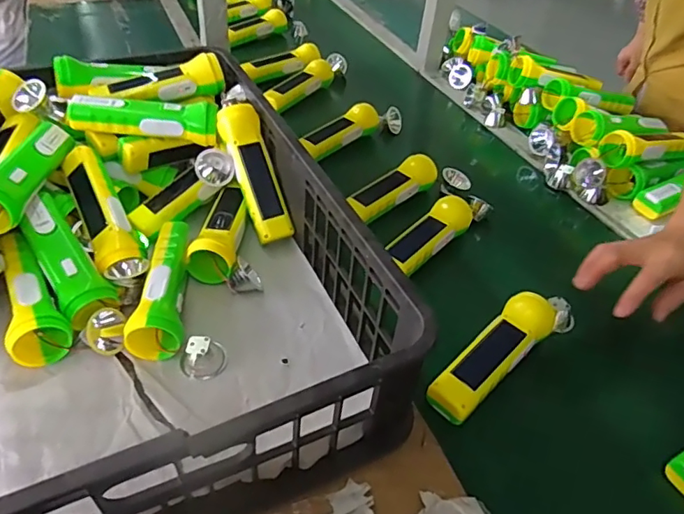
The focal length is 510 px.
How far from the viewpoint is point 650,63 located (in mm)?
898

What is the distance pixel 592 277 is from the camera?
0.486m

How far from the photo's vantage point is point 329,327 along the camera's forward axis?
52.1 centimetres

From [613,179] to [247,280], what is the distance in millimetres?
518

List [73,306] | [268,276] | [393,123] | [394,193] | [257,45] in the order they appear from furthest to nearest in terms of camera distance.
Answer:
[257,45]
[393,123]
[394,193]
[268,276]
[73,306]

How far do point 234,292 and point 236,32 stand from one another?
0.657m

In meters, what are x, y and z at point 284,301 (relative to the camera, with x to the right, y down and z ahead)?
(-0.061, 0.047, 0.547)

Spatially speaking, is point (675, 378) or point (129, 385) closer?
point (129, 385)

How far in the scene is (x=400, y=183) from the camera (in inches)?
26.32

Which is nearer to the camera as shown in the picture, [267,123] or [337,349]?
[337,349]

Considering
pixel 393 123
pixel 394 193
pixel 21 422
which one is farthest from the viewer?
pixel 393 123

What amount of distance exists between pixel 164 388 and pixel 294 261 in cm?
19.7

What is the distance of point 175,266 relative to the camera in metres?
0.520

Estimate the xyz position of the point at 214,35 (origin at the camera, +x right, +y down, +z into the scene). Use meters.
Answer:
(-0.191, -0.331, 0.769)

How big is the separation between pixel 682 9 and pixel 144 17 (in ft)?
3.305

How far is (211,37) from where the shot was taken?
768mm

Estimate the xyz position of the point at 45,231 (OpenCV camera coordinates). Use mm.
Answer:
(-301, -26, 520)

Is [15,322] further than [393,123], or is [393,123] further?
[393,123]

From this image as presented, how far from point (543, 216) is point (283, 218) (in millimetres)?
425

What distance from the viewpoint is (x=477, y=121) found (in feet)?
2.823

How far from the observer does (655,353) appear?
61.1 centimetres

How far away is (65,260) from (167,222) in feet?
0.370

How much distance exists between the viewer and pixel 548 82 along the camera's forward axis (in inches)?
30.31
